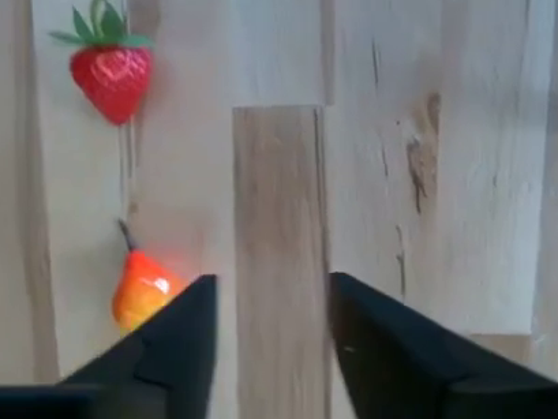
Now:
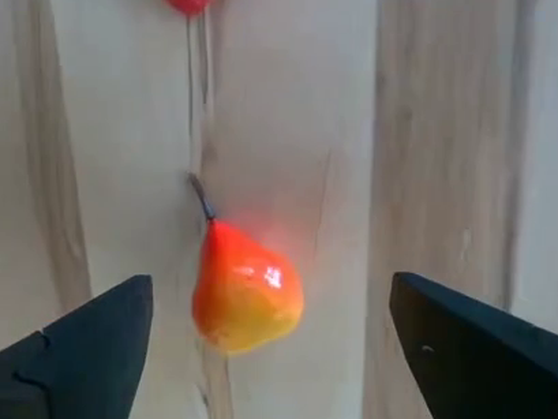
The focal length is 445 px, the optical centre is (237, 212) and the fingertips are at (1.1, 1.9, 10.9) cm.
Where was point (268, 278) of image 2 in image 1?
[158, 284]
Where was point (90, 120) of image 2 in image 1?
[59, 184]
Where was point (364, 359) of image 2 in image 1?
[235, 349]
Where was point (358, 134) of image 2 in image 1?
[225, 199]
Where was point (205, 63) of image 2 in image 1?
[130, 152]
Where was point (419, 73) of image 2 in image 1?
[261, 161]
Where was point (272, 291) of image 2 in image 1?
[161, 293]
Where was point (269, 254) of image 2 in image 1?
[164, 271]
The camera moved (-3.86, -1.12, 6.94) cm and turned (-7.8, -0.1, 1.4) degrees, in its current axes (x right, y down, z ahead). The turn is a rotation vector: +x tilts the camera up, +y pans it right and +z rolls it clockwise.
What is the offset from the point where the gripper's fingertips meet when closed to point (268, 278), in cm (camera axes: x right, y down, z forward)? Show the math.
Same point in image 1: (158, 284)
Lens distortion: small
Without the rotation = (158, 284) rotated by (7.8, 0.1, -1.4) degrees = (161, 225)
Disparity in x = 161 − 268 = -107 px
Pixels from centre = 161 − 237 = -76 px
Depth = (focal length × move right − pixels from centre × move ahead) / disparity = (445 × (-3.86) − (-76) × 6.94) / (-107) = (-1717.7 − (-527.44)) / (-107) = -1190.26 / (-107) = 11.1 cm
Right of the camera = (x − centre x) × depth / focal length = (268 − 237) × 11.1 / 445 = 0.8 cm
Down from the camera = (y − centre y) × depth / focal length = (278 − 212) × 11.1 / 445 = 1.6 cm
Offset = (right, down, depth) − fingertips = (0.8, 1.6, 11.1) − (1.1, 1.9, 10.9) = (-0.3, -0.3, 0.2) cm
Would closing now pinch that exact spot? yes
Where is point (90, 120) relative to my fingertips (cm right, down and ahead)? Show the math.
Same point in image 1: (59, 184)
Lens distortion: small
Without the rotation = (59, 184) rotated by (7.8, 0.1, -1.4) degrees = (55, 127)
Disparity in x = 55 − 90 = -35 px
Pixels from centre = 55 − 237 = -182 px
Depth = (focal length × move right − pixels from centre × move ahead) / disparity = (445 × (-3.86) − (-182) × 6.94) / (-35) = (-1717.7 − (-1263.08)) / (-35) = -454.62 / (-35) = 13.0 cm
Right of the camera = (x − centre x) × depth / focal length = (90 − 237) × 13.0 / 445 = -4.3 cm
Down from the camera = (y − centre y) × depth / focal length = (120 − 212) × 13.0 / 445 = -2.7 cm
Offset = (right, down, depth) − fingertips = (-4.3, -2.7, 13.0) − (1.1, 1.9, 10.9) = (-5.4, -4.6, 2.1) cm
Would closing now pinch that exact spot? no
